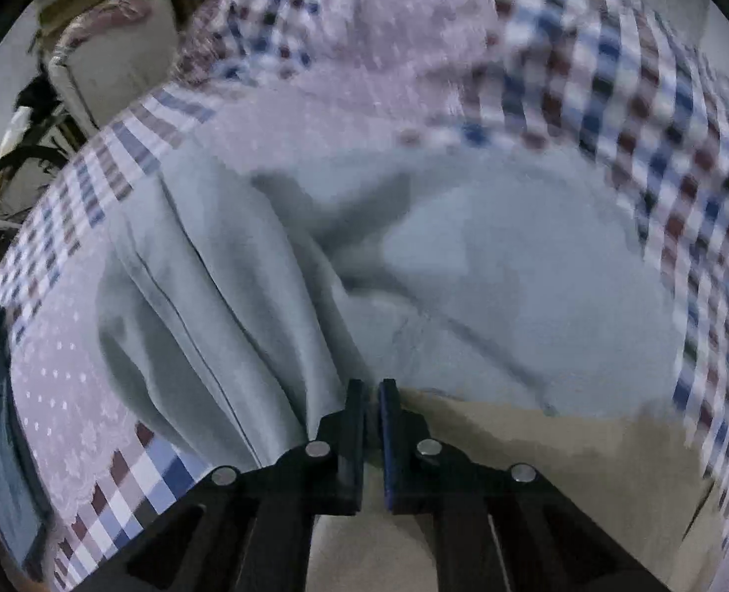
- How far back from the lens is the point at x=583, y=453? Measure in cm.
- approximately 10.2 centimetres
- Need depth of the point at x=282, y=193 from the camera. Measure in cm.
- approximately 18.1 centimetres
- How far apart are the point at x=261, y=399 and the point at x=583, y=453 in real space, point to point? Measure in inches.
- approximately 6.0 inches
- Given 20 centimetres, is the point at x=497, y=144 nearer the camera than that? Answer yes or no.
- no
